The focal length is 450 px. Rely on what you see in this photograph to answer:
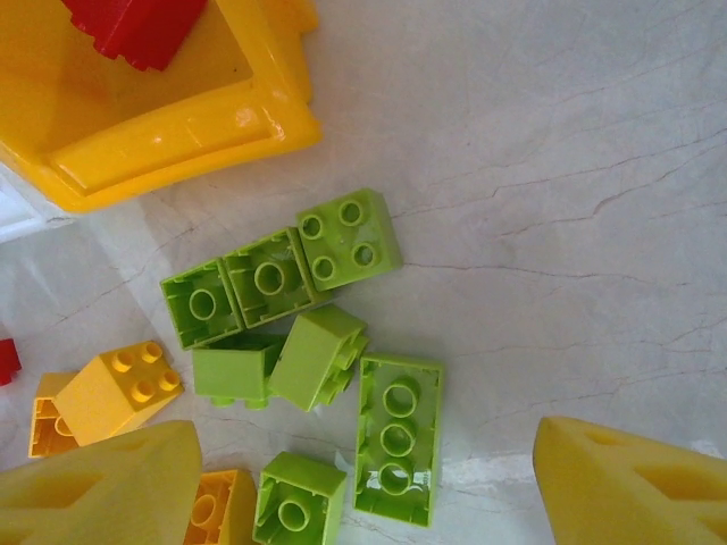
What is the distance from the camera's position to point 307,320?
159 millimetres

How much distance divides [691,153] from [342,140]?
12.3 cm

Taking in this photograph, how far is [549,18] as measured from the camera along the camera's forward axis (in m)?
0.156

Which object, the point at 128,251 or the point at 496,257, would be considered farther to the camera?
the point at 128,251

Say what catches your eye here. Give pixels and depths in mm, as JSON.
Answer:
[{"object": "green legos", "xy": [295, 329], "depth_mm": 161}, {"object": "long green brick", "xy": [398, 437], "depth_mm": 174}]

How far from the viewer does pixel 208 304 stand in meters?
0.190

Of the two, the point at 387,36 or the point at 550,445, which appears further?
the point at 387,36

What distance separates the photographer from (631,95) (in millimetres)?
150

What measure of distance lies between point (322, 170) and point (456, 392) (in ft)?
0.347

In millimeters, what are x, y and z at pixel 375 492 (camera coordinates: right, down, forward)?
(7, 88, 180)

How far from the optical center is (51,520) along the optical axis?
5.7 centimetres

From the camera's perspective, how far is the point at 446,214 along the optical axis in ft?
0.566

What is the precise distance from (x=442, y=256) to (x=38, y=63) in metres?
0.179

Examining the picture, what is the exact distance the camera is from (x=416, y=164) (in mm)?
175

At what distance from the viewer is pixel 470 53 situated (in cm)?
16.5

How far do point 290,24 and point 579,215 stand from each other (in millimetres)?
131

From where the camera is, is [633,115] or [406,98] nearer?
[633,115]

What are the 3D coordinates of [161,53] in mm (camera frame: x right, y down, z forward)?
(-86, -97, 194)
